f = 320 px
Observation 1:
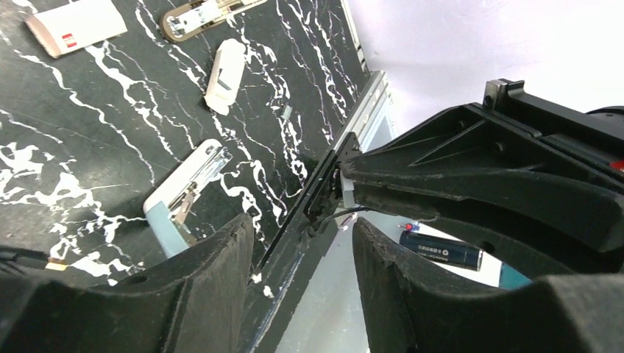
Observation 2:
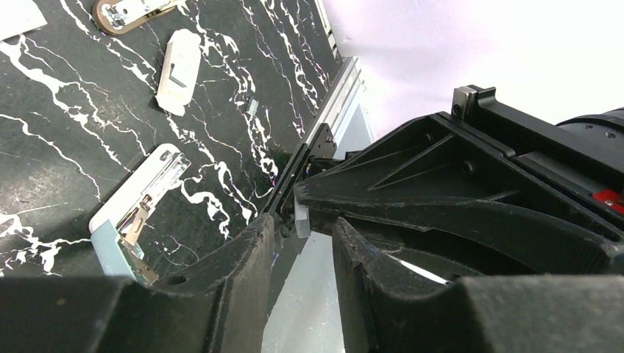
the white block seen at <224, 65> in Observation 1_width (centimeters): 3
